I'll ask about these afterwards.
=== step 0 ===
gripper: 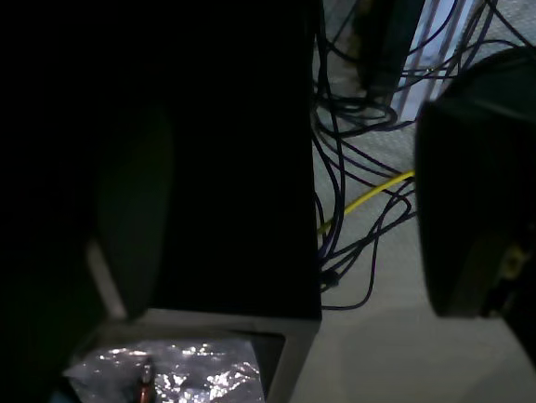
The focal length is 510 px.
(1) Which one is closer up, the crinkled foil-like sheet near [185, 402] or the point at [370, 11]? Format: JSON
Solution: {"answer": "crinkled foil-like sheet near [185, 402]"}
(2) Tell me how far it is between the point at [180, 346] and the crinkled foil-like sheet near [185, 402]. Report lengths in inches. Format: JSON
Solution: {"answer_in": 2.0}
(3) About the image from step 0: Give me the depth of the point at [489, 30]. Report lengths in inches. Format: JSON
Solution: {"answer_in": 25.6}
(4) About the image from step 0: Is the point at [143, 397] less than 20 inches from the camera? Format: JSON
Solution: {"answer": true}
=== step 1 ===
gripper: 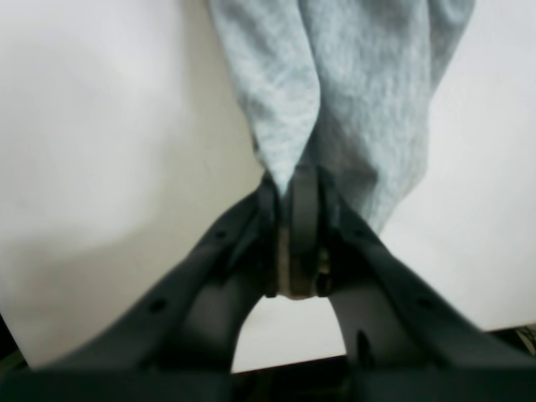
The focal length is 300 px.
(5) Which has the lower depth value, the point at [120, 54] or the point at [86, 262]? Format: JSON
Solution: {"answer": "point at [120, 54]"}
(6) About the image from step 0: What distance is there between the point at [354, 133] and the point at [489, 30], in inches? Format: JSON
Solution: {"answer_in": 9.1}
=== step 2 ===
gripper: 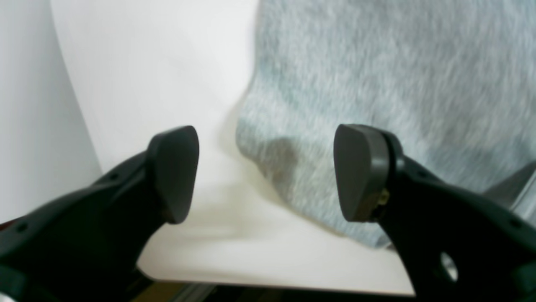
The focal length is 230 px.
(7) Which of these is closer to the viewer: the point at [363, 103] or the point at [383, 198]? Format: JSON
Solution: {"answer": "point at [383, 198]"}
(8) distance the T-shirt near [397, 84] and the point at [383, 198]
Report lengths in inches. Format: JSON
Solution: {"answer_in": 4.7}
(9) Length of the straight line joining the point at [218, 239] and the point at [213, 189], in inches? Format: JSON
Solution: {"answer_in": 2.4}
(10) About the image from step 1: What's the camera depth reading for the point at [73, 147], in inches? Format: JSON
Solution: {"answer_in": 9.6}
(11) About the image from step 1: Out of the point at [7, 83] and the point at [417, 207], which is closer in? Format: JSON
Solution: {"answer": "point at [417, 207]"}
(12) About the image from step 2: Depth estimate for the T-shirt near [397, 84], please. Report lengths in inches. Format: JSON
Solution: {"answer_in": 6.4}
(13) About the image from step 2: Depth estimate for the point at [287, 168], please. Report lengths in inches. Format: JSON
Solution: {"answer_in": 8.2}
